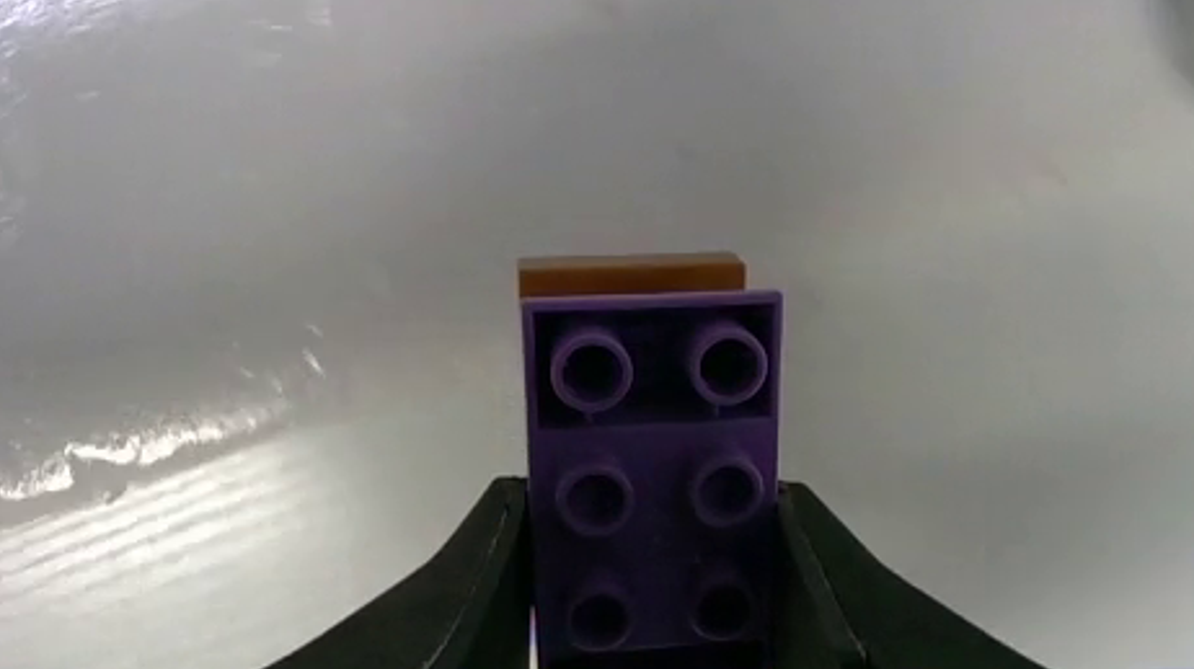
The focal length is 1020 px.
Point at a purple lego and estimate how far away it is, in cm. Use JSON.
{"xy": [655, 512], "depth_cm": 12.5}
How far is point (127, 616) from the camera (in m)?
0.197
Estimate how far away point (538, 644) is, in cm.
12.6
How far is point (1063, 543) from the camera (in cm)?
22.7
